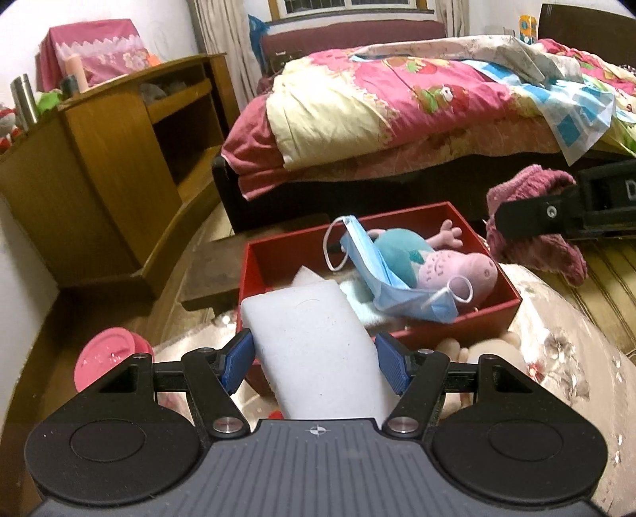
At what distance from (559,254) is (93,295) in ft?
3.65

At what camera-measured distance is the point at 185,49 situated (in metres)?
1.79

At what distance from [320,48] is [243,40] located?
2.226 ft

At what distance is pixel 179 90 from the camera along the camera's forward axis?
0.93 m

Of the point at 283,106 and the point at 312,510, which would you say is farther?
the point at 283,106

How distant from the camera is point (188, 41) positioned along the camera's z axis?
181.7cm

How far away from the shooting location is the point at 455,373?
87 mm

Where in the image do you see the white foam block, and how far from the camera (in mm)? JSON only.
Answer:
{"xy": [314, 350], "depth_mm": 133}

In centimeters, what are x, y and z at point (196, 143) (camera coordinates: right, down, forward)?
(-63.9, -66.1, 139.0)

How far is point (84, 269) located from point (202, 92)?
0.89 metres

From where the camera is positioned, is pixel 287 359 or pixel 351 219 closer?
pixel 287 359

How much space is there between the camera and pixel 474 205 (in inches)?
21.86

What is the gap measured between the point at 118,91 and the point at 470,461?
94.9 centimetres

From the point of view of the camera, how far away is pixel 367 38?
2.02 m

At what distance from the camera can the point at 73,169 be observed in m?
0.50

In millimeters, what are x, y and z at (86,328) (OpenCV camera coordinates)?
(-794, 207, 777)

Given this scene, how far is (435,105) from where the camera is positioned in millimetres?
416

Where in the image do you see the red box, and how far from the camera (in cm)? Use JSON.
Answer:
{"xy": [492, 314], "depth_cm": 24.4}
